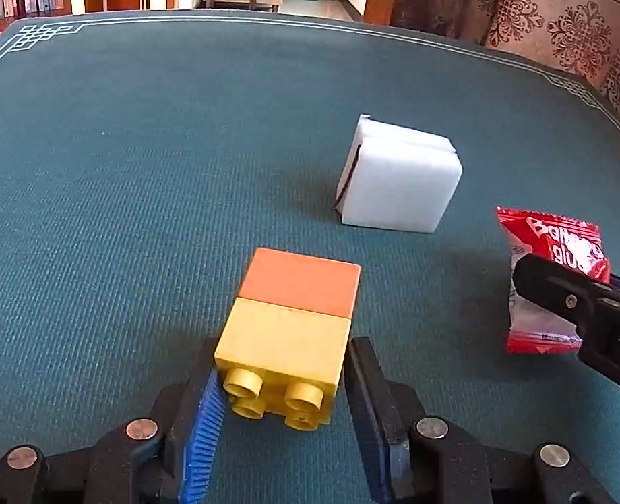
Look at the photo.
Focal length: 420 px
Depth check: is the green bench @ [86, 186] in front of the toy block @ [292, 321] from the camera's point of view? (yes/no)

no

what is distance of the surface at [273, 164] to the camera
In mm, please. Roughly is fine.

233 mm

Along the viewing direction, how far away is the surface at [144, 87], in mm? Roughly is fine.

273 mm

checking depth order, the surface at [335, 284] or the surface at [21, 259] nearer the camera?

the surface at [335, 284]

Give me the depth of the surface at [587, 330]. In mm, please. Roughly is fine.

114 mm

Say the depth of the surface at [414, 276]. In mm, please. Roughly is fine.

194 mm

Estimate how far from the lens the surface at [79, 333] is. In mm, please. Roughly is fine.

147 mm

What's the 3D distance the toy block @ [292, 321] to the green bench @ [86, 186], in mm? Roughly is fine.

158 mm

